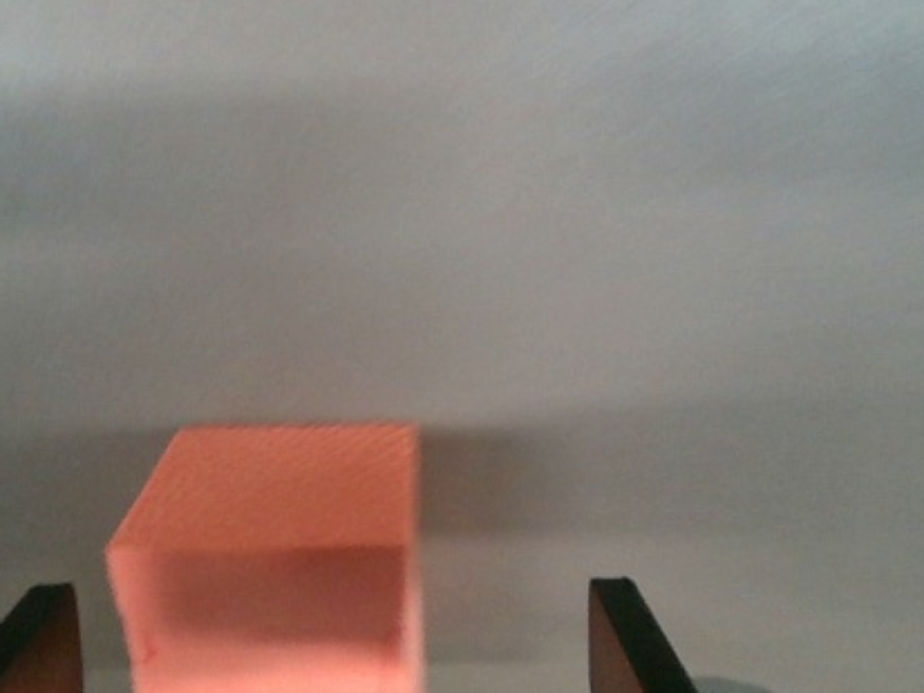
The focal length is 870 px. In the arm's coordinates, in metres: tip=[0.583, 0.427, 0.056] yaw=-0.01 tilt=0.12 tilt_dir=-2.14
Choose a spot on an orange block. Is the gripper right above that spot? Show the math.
Orange block: pixel (265, 548)
Going straight down, the gripper lands at: (336, 591)
Error right in the picture ≈ -0.013 m
Error up in the picture ≈ 0.009 m
Picture right, in the arm's axes = (cos(yaw), sin(yaw)) = (cos(-0.01), sin(-0.01)) = (1.000, -0.010)
Picture up, in the arm's axes = (-sin(yaw), cos(yaw)) = (0.010, 1.000)
Move = error right * picture right + error up * picture up = -0.013 * (1.000, -0.010) + 0.009 * (0.010, 1.000) = (-0.013, 0.009) m
Target = tip + move = (0.583, 0.427) + (-0.013, 0.009) = (0.570, 0.436) m
Length of the move = sqrt((-0.013)^2 + 0.009^2) = 0.016 m
Lined up (within 0.02 m)? 0.016 < 0.02, so yes
